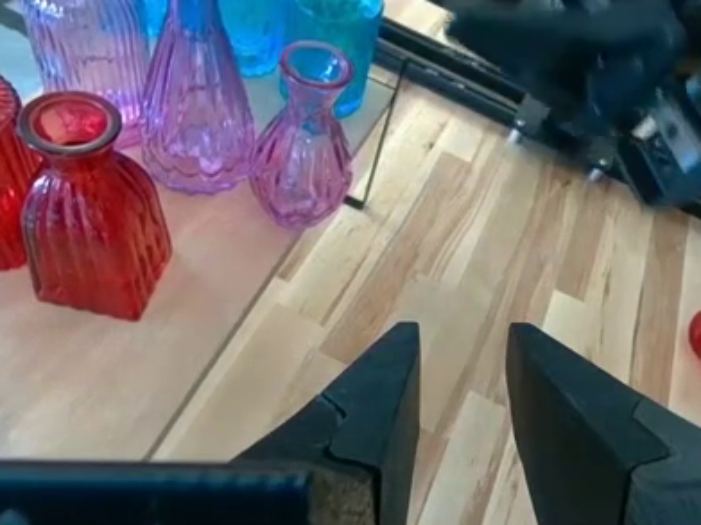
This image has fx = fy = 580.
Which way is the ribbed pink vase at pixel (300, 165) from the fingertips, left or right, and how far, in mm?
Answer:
79 mm to the left, roughly.
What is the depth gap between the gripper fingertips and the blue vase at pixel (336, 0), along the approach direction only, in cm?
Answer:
About 30.0 cm.
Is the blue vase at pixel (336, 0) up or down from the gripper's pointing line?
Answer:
You'd move up.
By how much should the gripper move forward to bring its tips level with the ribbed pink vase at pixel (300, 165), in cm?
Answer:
Around 23.4 cm to go.
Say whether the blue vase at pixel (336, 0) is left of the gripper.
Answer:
Yes
